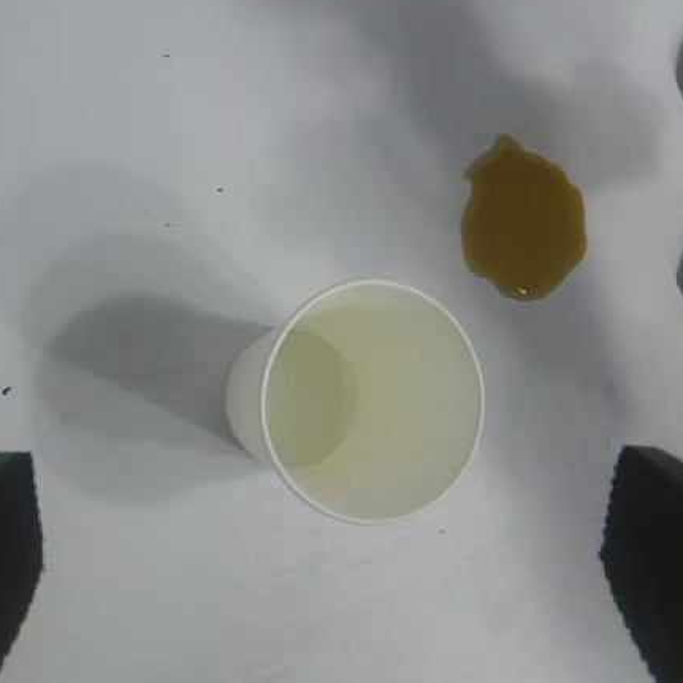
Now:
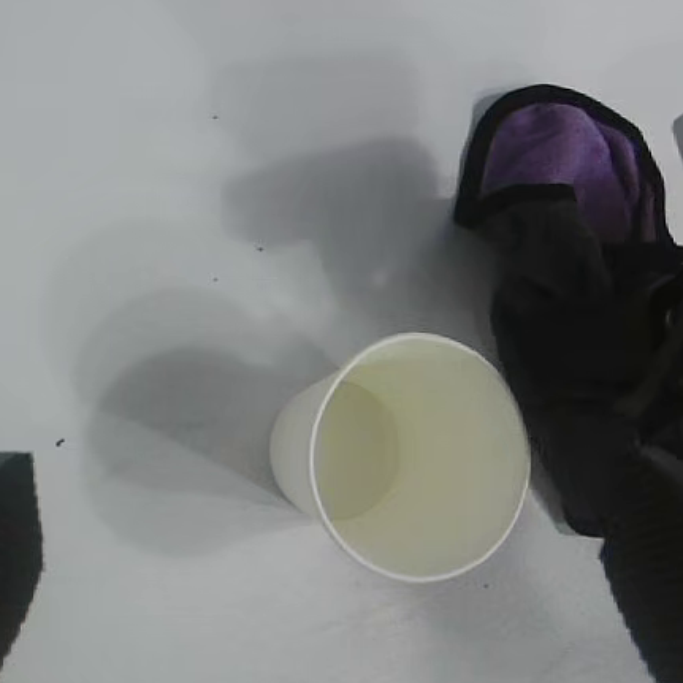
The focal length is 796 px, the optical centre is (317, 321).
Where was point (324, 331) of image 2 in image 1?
[280, 278]
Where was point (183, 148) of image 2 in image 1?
[131, 85]
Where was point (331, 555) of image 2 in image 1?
[288, 502]
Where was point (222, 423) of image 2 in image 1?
[175, 372]
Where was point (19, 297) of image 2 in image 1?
out of view
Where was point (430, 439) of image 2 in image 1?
[387, 387]
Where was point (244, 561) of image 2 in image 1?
[199, 510]
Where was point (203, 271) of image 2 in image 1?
[154, 216]
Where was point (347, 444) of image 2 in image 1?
[304, 392]
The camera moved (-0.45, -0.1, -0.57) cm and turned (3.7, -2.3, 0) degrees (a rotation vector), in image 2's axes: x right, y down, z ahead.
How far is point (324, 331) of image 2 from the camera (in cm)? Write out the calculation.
Same point in image 1: (280, 278)
Lens distortion: small
With the camera's turn undone = (280, 278) rotated by (-3.7, 2.3, 0) degrees = (312, 329)
Shift in x = 312 - 324 = -12 px
Pixels from centre = 312 - 317 = -5 px
Depth = (focal length * move right - pixels from centre * move ahead) / shift = (796 * (-0.45) - (-5) * (-0.57)) / (-12) = (-358.2 - 2.85) / (-12) = -361.05 / (-12) = 30.1 cm
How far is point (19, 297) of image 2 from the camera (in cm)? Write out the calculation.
Same point in image 1: out of view, so can't triangulate
Depth: about 27.6 cm
